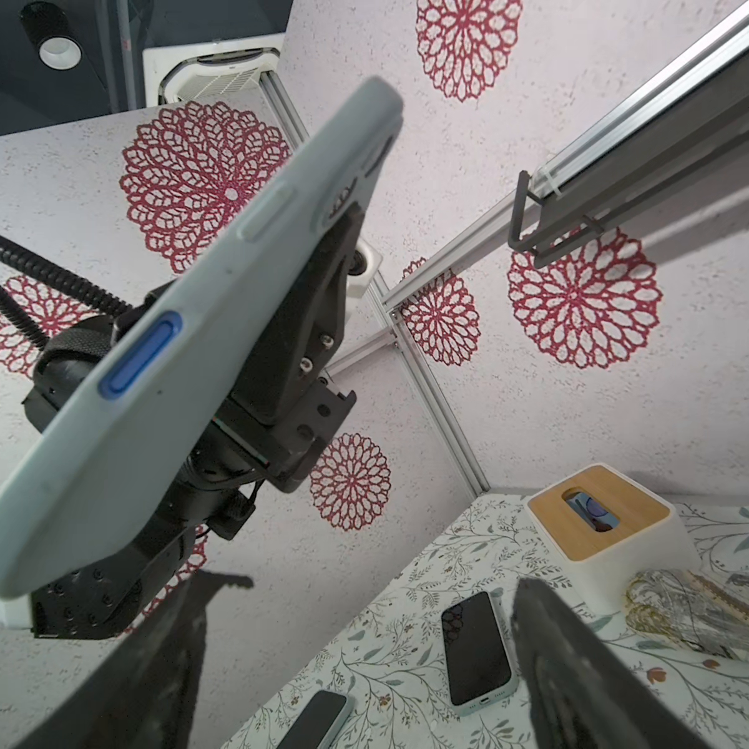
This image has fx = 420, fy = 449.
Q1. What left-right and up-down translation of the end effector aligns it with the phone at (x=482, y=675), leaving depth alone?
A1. I'd say 12.4 centimeters to the right and 38.3 centimeters down.

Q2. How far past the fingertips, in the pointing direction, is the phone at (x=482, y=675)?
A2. 19.9 centimeters in the pointing direction.

